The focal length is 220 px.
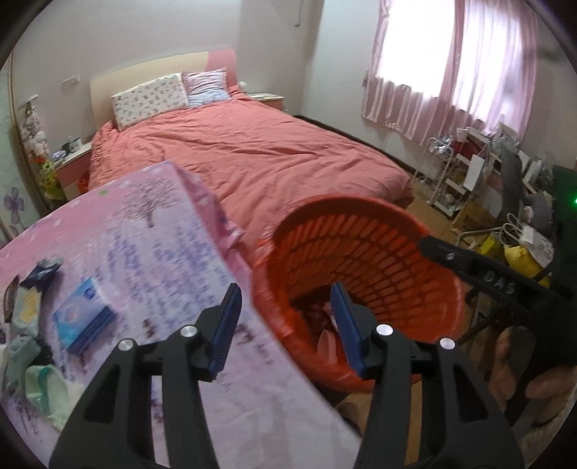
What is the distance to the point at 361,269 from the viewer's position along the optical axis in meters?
0.41

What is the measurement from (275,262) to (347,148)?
102.6 centimetres

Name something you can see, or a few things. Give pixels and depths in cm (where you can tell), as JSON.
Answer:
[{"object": "blue box", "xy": [85, 319]}, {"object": "dark wrapper", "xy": [43, 272]}, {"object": "bench", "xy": [162, 253], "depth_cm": 21.4}, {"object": "curtained window", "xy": [458, 54]}, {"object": "bed", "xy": [252, 152], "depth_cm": 98.1}]

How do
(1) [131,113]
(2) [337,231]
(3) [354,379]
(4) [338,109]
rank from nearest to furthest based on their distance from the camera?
(3) [354,379] → (2) [337,231] → (1) [131,113] → (4) [338,109]

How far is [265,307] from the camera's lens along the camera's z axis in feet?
0.63

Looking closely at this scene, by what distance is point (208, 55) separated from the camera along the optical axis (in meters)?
1.53

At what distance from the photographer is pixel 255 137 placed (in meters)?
1.12

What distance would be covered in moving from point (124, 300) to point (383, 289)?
41.1 cm

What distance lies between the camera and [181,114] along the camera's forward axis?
1.42 m

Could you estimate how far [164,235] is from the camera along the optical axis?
231 millimetres

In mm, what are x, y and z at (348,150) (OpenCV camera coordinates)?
(313, -441, 1058)

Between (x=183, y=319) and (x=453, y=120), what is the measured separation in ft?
7.67

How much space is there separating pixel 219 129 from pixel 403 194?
111.7cm

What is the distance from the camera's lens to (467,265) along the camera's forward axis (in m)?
0.11

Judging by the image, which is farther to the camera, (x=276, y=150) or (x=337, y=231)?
(x=276, y=150)

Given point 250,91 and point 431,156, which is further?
point 250,91

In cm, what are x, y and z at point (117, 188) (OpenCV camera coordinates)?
(-29.2, -8.1, 29.4)

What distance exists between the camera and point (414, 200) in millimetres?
1703
